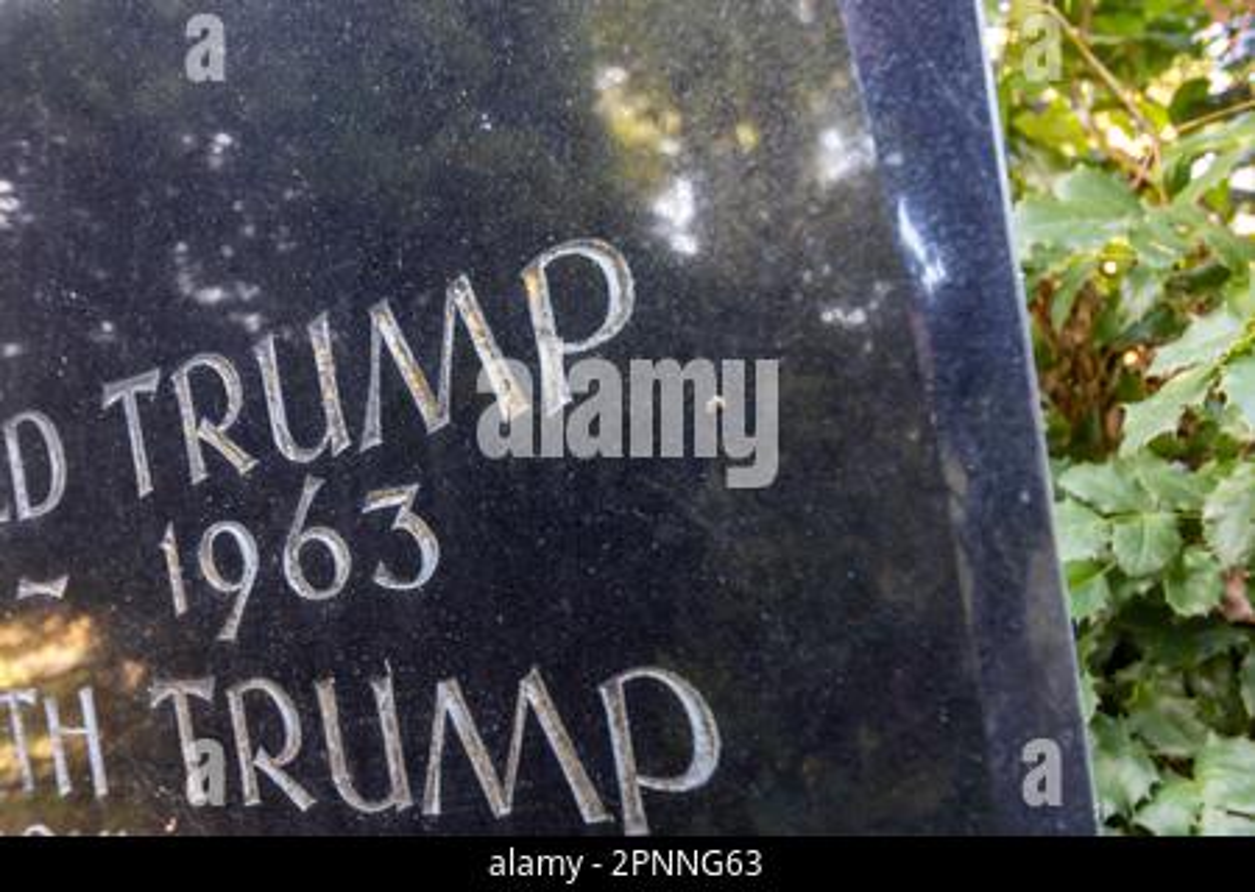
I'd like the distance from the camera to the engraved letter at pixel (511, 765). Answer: It's about 58.8 cm away.
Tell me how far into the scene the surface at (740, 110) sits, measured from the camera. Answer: Roughly 56.9 cm from the viewpoint.
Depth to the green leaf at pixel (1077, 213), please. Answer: I'd estimate 66.1 cm.
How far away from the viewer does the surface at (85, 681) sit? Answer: Maybe 61.6 cm.
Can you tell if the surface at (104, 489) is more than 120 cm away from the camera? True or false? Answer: False.
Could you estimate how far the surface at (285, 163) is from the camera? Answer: 60.2 cm, roughly.
